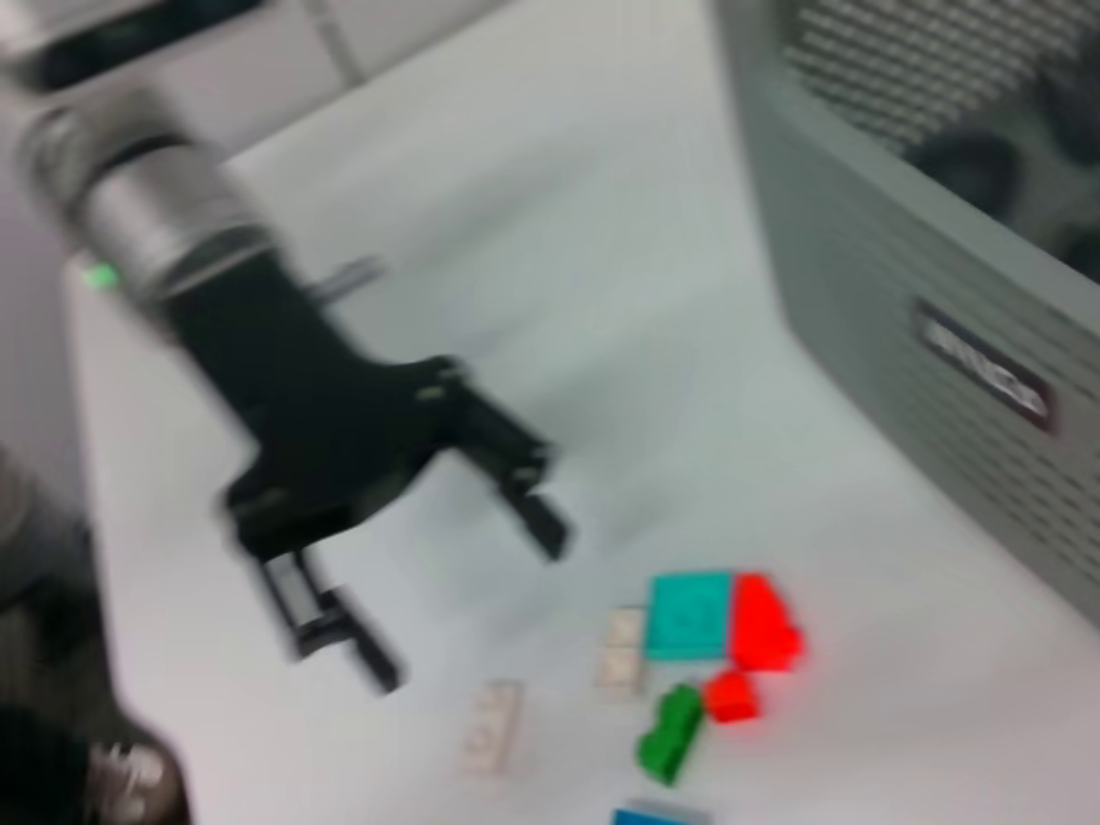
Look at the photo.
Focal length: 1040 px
Q: Does the teal block seen at (690, 602) measure less than 0.061 meters from side to side?
(A) No
(B) Yes
A: (B)
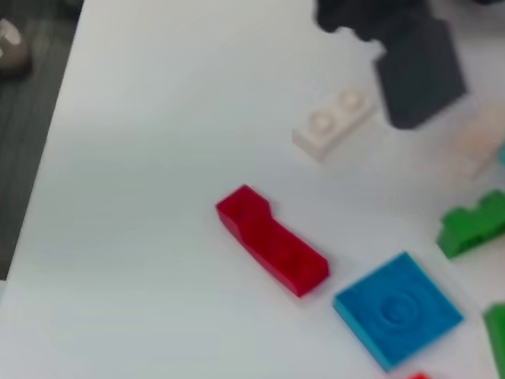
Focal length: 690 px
Q: Does the blue block seen at (394, 309) measure less than 0.01 meters from side to side?
(A) Yes
(B) No
A: (B)
